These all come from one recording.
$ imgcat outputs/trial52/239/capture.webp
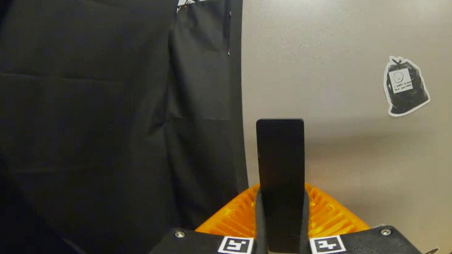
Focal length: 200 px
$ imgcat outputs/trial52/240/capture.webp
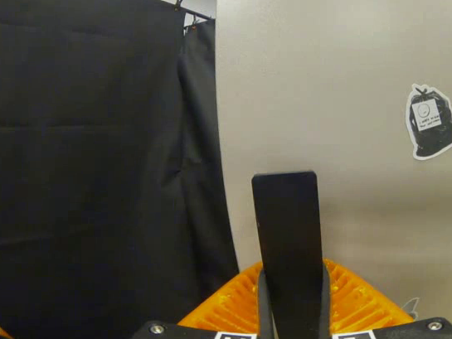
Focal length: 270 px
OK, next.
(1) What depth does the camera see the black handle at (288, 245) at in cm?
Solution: 12.7
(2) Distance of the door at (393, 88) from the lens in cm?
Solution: 12.9
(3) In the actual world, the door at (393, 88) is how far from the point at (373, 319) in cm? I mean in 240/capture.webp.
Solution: 14.4
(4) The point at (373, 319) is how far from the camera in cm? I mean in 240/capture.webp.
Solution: 7.7
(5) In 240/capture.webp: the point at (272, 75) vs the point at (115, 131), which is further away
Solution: point at (115, 131)
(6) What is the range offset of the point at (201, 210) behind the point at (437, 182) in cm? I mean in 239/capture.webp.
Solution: 103.5
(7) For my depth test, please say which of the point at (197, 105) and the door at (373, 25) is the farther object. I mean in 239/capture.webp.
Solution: point at (197, 105)
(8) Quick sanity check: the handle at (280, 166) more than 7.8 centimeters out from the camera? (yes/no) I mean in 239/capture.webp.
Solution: Yes.
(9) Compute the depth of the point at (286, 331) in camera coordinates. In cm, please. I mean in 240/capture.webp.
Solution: 12.8
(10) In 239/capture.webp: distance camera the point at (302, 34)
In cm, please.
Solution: 13.3
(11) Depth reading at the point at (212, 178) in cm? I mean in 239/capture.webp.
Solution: 107.6
